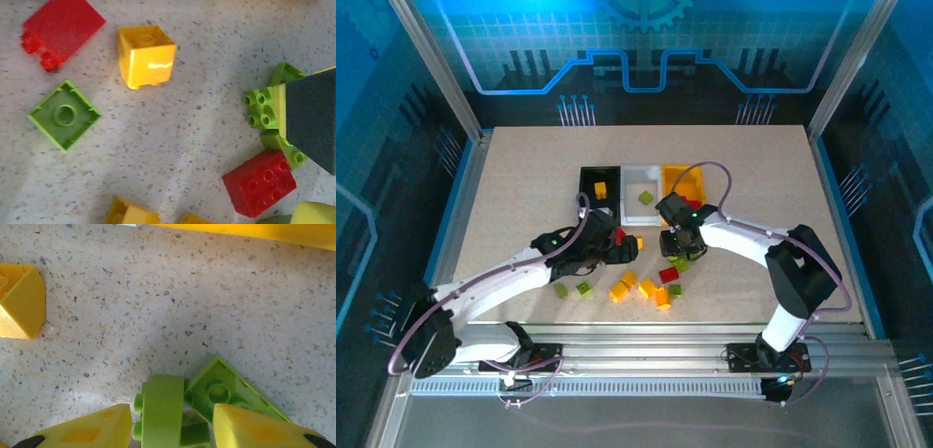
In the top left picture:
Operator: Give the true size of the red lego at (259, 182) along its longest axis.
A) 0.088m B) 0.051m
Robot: B) 0.051m
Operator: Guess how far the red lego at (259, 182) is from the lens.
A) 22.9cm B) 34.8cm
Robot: A) 22.9cm
